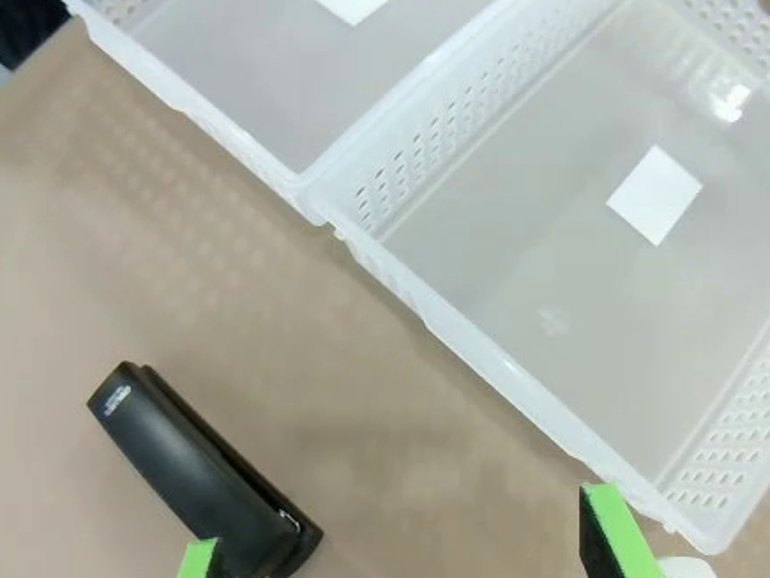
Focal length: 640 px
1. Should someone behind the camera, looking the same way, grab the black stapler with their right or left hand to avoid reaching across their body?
left
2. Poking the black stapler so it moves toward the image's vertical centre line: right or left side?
left
